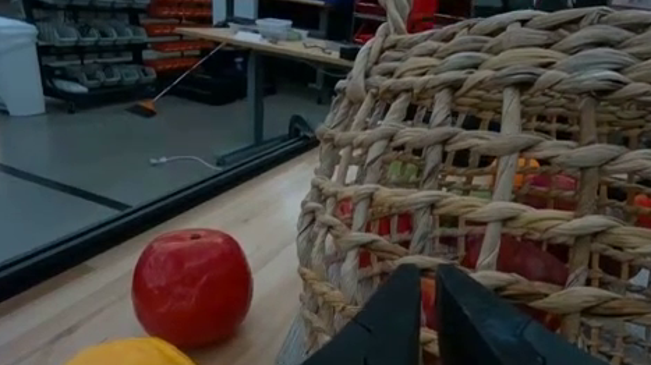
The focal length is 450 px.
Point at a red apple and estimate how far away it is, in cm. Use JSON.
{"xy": [191, 277], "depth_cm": 28.3}
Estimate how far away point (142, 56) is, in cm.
340.8
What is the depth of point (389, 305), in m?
0.081
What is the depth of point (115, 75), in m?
3.219
